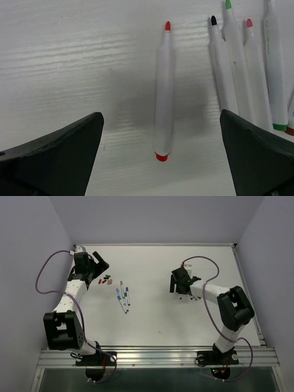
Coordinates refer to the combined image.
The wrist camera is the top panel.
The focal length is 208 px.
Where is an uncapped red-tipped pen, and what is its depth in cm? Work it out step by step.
Pixel: (164, 93)
Opposite edges: (162, 161), (167, 21)
Apparent size = √((167 - 162)² + (161 - 21)²) = 140 px
Physical size ≈ 11.7 cm
Depth = focal length · physical size / apparent size = 208 · 11.7 / 140 = 17.4 cm
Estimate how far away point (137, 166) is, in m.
0.181
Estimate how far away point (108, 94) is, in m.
0.167
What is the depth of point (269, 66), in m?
0.168
